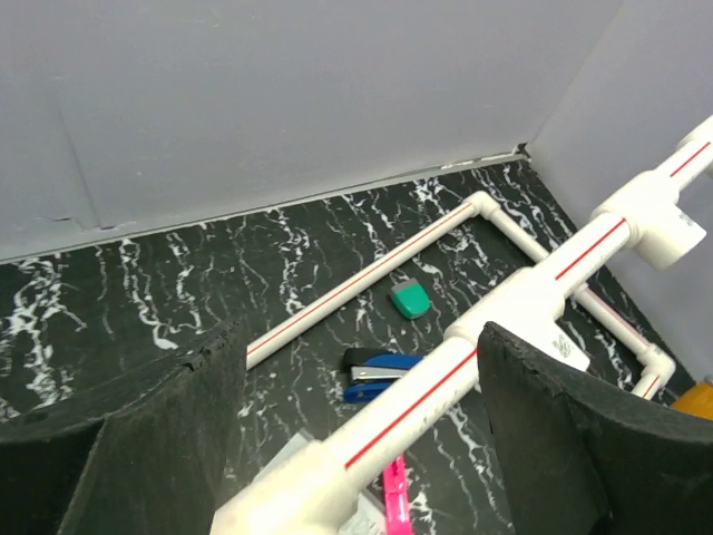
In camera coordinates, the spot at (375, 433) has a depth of 19 cm.
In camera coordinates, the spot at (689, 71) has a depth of 67 cm.
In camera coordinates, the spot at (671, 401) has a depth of 69 cm.
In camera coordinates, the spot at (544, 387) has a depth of 9 cm.
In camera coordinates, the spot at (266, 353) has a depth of 60 cm.
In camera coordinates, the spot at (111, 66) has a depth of 50 cm.
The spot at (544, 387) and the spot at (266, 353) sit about 53 cm from each other.
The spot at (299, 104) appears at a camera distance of 64 cm.
